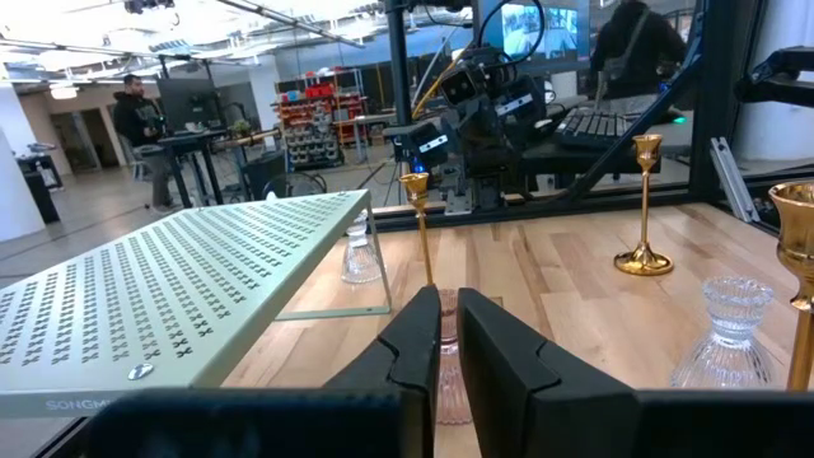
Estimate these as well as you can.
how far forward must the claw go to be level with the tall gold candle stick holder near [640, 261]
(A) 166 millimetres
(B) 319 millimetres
B
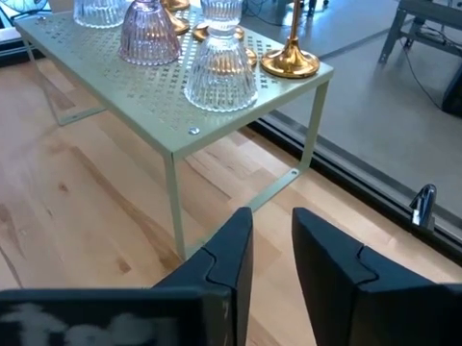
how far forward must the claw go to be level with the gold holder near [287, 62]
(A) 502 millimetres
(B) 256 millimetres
B
